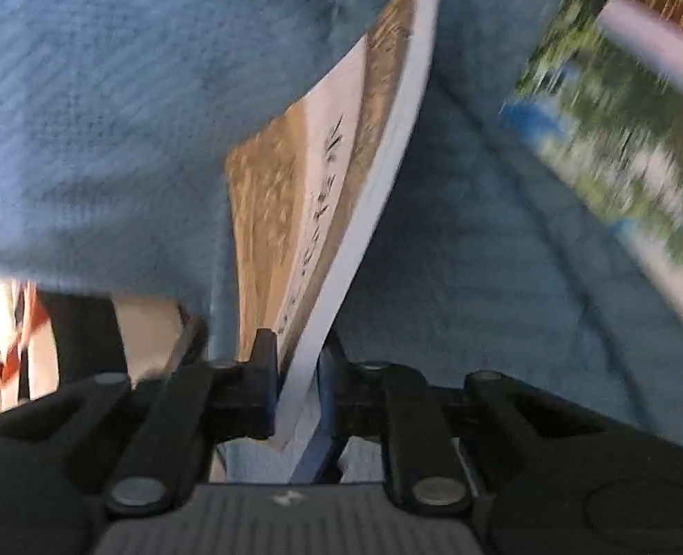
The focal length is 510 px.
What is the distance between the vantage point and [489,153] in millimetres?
194

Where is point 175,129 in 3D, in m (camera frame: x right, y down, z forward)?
(-0.133, -0.118, 0.381)

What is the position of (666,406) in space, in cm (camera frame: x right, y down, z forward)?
(10.2, 4.3, 13.2)

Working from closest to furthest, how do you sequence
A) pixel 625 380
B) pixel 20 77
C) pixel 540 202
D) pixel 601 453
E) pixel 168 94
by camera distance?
pixel 601 453 → pixel 625 380 → pixel 540 202 → pixel 20 77 → pixel 168 94

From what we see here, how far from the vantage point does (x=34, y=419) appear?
0.07 metres

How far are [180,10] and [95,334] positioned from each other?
348 millimetres

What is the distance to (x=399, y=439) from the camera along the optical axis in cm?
7.2

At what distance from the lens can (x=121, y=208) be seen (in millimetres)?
430

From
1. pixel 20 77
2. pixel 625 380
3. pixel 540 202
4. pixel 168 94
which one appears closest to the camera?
pixel 625 380

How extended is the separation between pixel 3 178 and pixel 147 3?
8.08 inches

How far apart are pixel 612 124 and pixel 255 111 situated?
0.941 ft

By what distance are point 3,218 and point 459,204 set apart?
0.40 meters

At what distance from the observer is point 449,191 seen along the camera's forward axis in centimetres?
21.3

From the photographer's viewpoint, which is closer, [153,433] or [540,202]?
[153,433]

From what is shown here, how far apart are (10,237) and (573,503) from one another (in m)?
0.50

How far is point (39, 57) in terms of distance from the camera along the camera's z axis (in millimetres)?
283

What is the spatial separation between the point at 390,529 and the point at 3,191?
44.4 cm

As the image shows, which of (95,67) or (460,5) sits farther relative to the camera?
(95,67)

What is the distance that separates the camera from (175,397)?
8.1cm

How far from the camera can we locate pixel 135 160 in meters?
0.39

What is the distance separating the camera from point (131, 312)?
51.0cm

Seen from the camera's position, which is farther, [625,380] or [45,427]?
[625,380]

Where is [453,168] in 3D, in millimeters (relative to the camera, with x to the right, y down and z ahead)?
(48, -46, 209)
